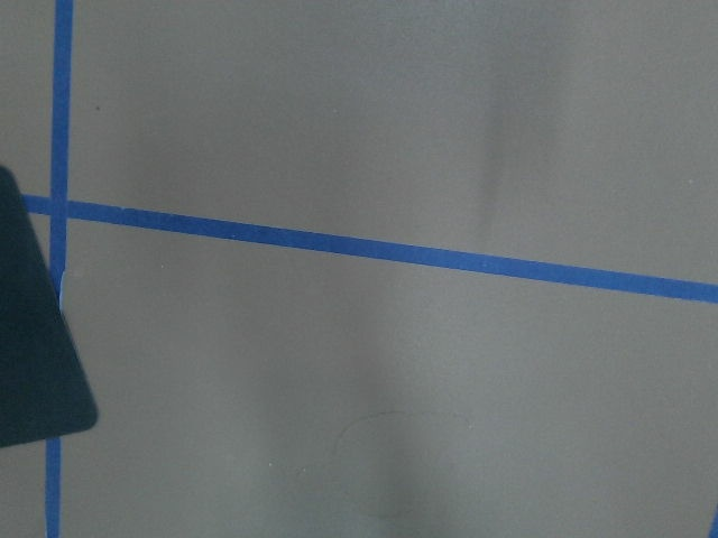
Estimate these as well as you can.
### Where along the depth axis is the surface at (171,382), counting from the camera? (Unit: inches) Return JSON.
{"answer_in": 12.1}

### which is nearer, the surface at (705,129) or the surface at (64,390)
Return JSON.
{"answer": "surface at (705,129)"}

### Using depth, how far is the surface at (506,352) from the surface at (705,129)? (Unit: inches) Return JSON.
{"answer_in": 6.0}

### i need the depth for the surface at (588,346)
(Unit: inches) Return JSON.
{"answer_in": 11.2}

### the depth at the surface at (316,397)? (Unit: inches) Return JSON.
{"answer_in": 11.9}

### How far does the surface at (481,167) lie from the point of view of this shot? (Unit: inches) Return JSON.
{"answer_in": 10.7}

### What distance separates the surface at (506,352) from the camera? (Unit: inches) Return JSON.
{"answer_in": 11.4}

